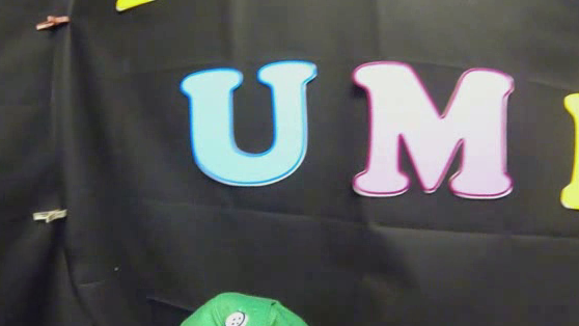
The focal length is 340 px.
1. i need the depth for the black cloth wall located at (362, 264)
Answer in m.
Maybe 0.709 metres.
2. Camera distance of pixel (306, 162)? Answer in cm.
Depth: 73.1 centimetres.
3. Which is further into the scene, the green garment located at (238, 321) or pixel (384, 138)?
I'd go with pixel (384, 138).
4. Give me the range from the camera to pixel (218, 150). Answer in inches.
The depth is 30.6 inches.
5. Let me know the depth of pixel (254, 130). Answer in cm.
I'd say 75.4 centimetres.
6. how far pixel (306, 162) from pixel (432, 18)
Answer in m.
The distance is about 0.480 metres.
